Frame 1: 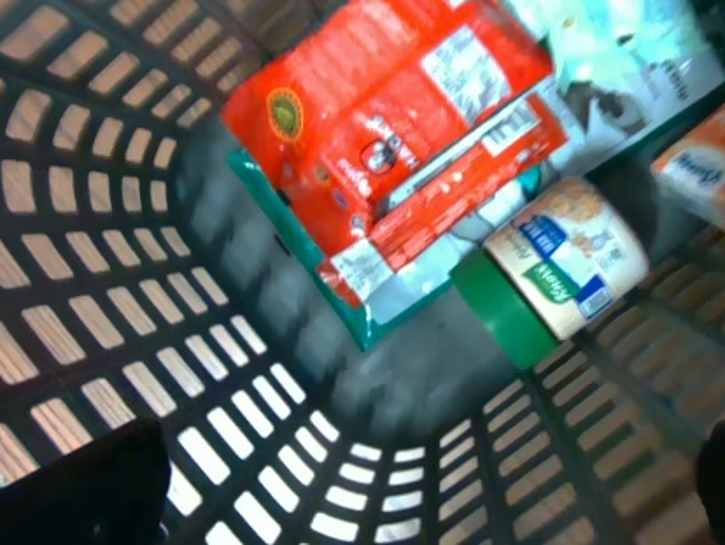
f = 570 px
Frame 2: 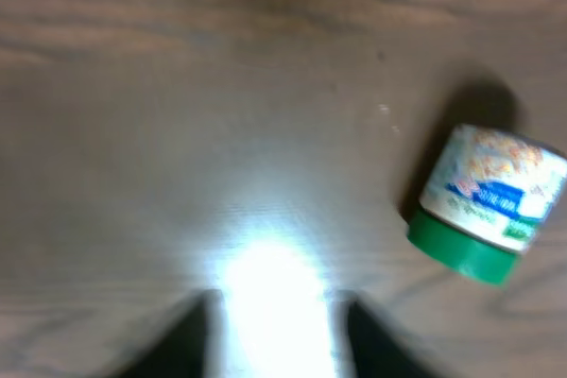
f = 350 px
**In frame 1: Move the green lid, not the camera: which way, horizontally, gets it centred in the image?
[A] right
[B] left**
[B]

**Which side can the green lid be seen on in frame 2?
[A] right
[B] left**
[A]

